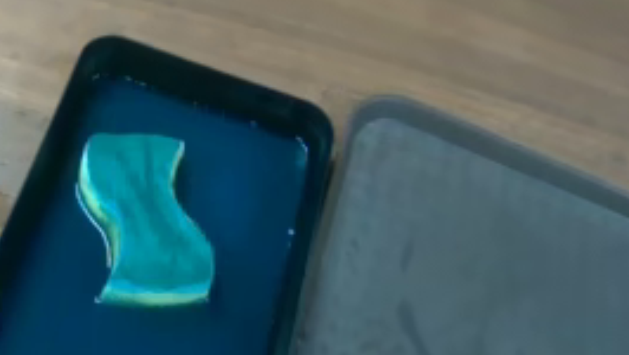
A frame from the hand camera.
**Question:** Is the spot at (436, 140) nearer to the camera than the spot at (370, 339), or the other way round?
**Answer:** spot at (370, 339)

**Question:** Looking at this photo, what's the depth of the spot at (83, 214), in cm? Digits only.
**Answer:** 49.5

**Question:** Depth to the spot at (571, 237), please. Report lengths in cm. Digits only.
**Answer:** 62.2

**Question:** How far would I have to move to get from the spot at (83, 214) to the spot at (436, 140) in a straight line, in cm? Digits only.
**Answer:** 28.7

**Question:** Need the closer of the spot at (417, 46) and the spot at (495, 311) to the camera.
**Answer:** spot at (495, 311)

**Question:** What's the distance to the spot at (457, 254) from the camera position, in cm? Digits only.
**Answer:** 57.9

